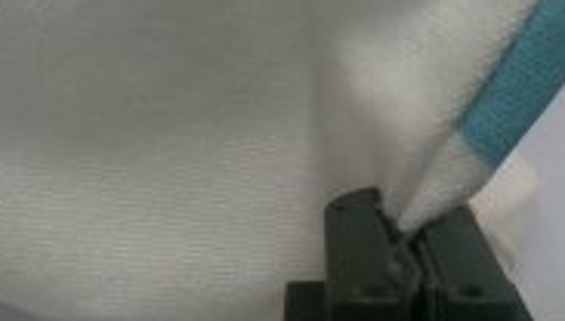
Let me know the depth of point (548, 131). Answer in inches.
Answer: 8.2 in
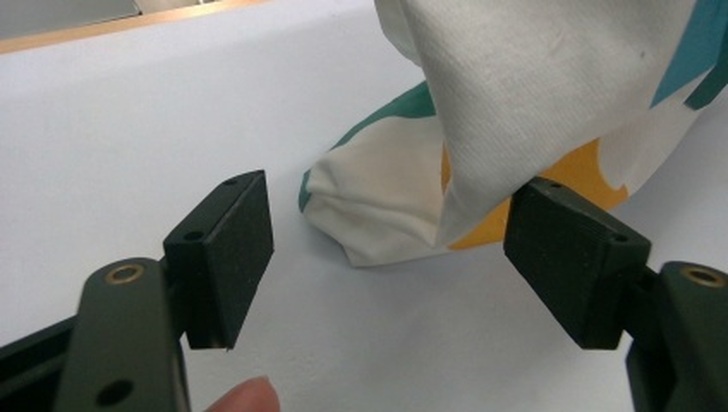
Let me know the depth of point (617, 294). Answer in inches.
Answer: 3.0 in
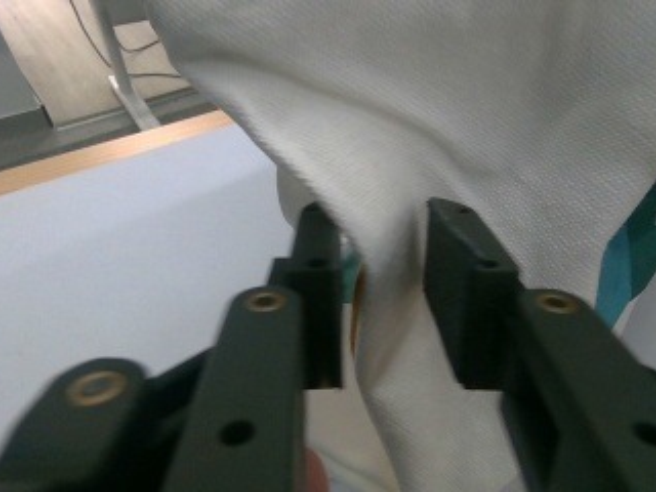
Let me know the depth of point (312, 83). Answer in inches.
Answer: 4.4 in
